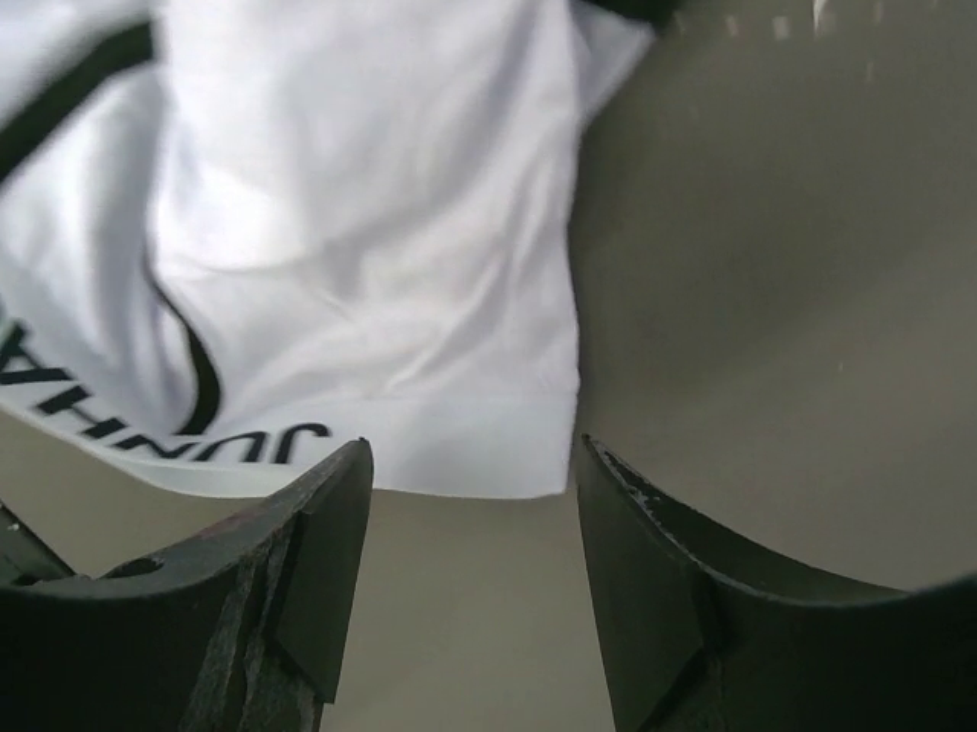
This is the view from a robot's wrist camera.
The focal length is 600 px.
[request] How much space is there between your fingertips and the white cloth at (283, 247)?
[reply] 7.5 cm
